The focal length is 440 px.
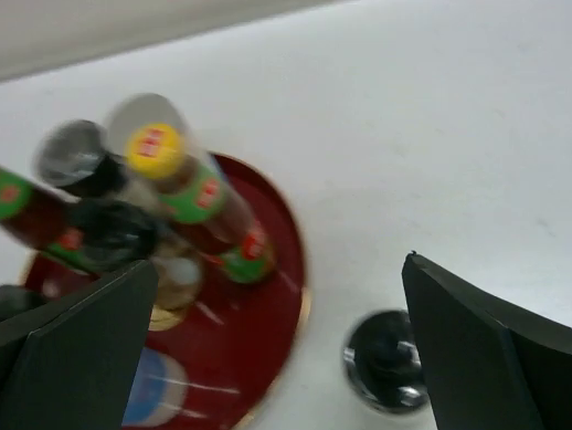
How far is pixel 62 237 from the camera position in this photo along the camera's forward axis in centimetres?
37.7

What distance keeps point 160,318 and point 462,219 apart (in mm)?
290

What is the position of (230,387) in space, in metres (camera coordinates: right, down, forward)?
(-0.046, 0.144, 0.363)

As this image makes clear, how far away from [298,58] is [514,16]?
0.806 ft

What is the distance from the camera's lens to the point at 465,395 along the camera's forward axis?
9.5 centimetres

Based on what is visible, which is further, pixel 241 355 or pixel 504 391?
pixel 241 355

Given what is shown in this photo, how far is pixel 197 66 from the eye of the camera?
561mm

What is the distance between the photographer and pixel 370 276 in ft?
1.247

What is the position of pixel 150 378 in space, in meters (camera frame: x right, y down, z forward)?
(-0.099, 0.119, 0.317)

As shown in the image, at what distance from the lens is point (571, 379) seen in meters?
0.058

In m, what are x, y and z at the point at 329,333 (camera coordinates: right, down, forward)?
(0.037, 0.100, 0.367)

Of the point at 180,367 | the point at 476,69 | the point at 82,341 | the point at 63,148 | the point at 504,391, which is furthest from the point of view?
the point at 476,69

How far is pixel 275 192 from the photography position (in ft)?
1.368

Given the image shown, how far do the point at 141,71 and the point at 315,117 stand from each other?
0.266 metres

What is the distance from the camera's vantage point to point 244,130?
491mm

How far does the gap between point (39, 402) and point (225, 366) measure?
0.304 m

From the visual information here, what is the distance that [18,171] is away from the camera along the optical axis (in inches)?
21.85

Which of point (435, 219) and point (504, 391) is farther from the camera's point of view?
point (435, 219)

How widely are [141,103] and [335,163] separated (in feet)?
0.650

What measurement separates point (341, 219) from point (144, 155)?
0.216 m

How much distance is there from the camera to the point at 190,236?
0.308 meters

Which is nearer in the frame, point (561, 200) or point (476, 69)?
point (561, 200)

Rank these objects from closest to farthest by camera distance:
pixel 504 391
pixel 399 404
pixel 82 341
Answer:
pixel 504 391 < pixel 82 341 < pixel 399 404
